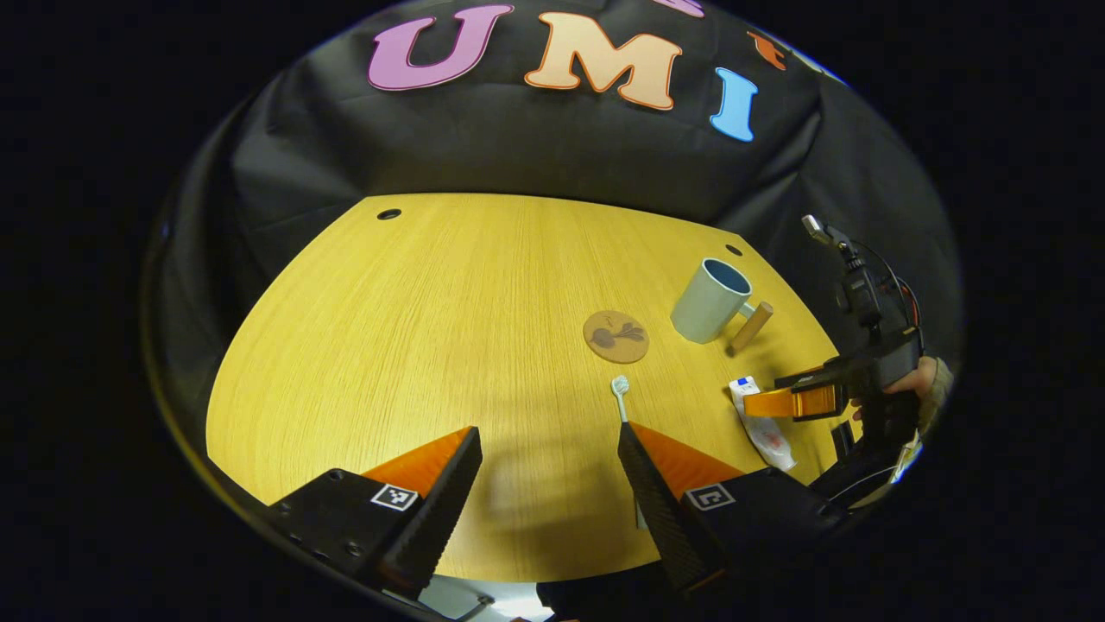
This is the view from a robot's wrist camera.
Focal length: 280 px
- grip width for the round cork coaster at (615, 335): 3.3 inches
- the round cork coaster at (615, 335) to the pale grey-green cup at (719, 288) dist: 5.4 inches
